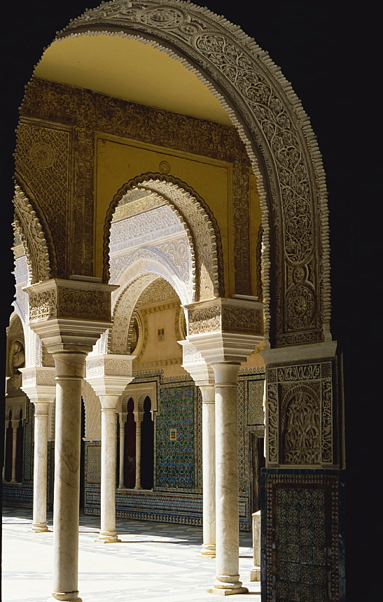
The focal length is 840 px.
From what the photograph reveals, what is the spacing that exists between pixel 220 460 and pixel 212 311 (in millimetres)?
1393

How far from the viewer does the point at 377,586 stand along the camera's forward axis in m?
4.23

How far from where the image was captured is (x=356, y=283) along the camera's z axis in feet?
14.8

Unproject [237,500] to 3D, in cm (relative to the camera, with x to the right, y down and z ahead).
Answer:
(41, 179, 752)

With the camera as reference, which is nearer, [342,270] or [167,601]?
[342,270]

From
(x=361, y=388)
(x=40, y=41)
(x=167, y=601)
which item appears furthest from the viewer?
(x=167, y=601)

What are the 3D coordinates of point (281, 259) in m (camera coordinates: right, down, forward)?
(0.51, -0.24, 4.77)

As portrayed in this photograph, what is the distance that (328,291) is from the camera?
449 cm

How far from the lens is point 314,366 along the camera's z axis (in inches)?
178

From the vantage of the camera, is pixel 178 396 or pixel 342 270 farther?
pixel 178 396

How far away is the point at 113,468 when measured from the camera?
37.2 feet

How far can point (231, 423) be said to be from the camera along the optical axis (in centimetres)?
752

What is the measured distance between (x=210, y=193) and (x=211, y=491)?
10.8 ft

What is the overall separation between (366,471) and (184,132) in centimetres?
447

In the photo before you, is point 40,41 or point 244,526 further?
point 244,526

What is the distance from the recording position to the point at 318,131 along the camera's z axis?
456 cm

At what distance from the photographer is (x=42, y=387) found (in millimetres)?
13171

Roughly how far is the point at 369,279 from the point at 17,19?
7.61 ft

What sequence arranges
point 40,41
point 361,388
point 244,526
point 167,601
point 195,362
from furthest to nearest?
point 244,526
point 195,362
point 167,601
point 361,388
point 40,41

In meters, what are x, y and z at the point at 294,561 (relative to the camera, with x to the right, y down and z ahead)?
(0.54, 1.36, 4.39)

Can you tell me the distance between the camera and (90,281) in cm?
706

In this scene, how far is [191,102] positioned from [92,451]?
1051 cm

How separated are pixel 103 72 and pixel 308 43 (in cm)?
263
